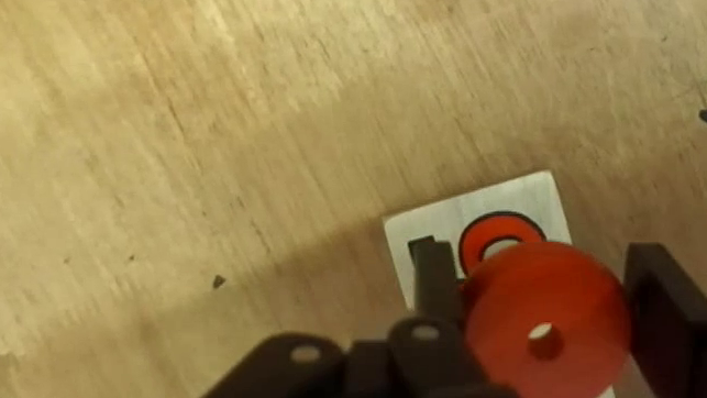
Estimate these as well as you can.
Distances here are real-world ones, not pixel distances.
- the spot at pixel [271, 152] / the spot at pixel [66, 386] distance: 99 mm
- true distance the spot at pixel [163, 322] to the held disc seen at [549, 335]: 139 mm
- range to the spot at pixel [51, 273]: 258 mm
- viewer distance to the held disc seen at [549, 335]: 162 mm
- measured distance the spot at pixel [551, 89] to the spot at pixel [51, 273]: 166 mm
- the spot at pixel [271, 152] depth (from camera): 252 mm
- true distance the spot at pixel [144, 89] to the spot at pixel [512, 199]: 119 mm
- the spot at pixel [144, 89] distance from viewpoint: 251 mm
